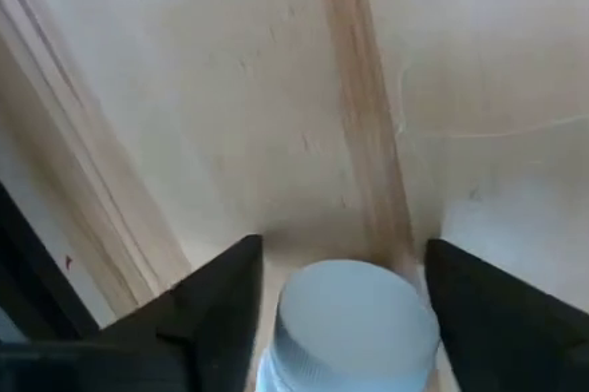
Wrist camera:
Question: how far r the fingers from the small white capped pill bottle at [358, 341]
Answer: 26 millimetres

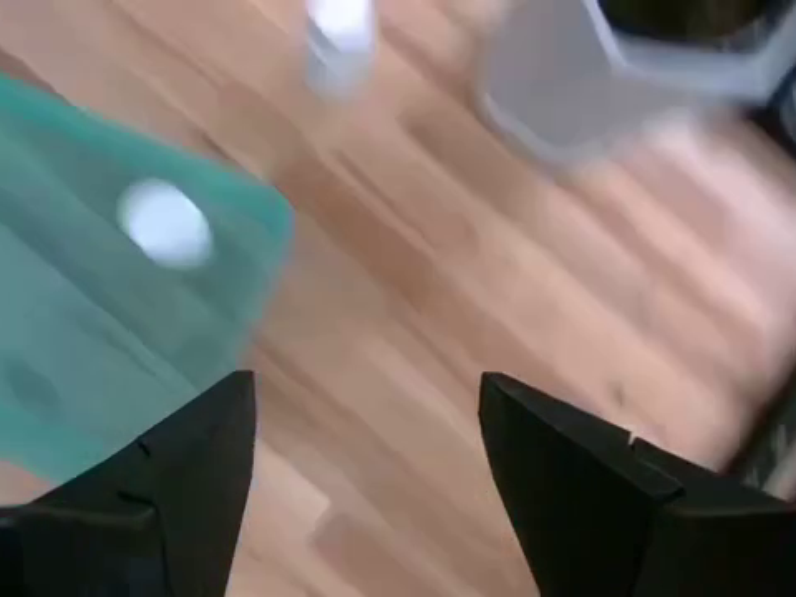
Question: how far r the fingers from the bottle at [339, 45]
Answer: 257 millimetres

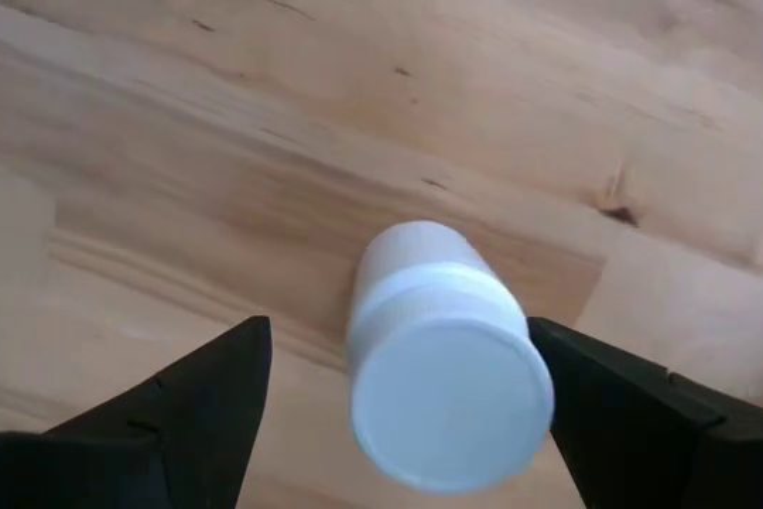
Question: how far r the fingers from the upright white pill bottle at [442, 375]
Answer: 38 millimetres

